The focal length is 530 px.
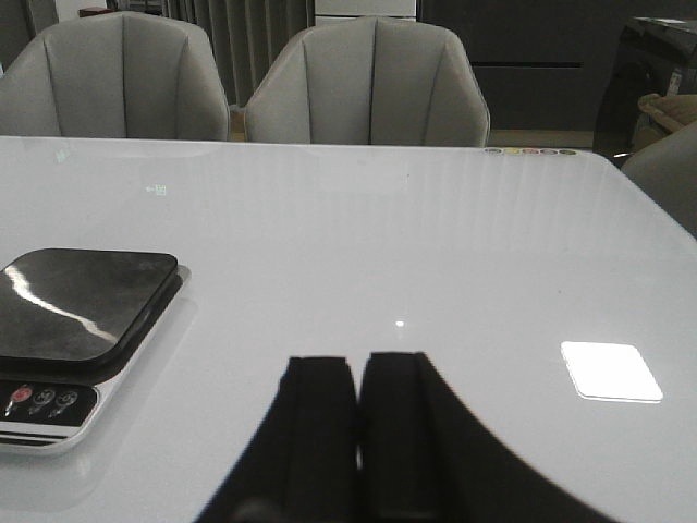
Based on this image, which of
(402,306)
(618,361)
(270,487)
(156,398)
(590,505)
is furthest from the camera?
(402,306)

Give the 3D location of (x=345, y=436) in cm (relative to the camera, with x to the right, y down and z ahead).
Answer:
(0.0, 3.0, 8.7)

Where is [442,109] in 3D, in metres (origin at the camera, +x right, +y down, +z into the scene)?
(0.189, -0.271, 1.046)

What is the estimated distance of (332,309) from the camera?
1.490 ft

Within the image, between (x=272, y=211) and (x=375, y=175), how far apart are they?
17.6 cm

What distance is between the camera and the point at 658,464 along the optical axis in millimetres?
316

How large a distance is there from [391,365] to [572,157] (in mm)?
778

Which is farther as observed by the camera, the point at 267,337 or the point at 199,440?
the point at 267,337

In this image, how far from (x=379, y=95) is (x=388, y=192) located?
1.636ft

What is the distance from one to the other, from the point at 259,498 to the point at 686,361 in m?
0.423

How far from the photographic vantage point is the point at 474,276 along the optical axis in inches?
19.92

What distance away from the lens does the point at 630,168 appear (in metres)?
0.746

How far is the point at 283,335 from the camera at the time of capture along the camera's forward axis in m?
0.423

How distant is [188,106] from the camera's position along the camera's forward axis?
3.591 ft

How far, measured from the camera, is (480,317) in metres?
0.445

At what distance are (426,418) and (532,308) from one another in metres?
0.392

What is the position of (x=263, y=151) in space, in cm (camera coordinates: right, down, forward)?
(-12.8, -15.1, 83.6)

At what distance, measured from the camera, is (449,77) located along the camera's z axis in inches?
40.81

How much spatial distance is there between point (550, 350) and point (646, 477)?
115 millimetres

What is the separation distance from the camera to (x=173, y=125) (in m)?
1.135

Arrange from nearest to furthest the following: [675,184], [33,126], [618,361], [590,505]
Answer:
1. [590,505]
2. [618,361]
3. [675,184]
4. [33,126]

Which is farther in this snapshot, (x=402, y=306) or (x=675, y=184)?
(x=675, y=184)
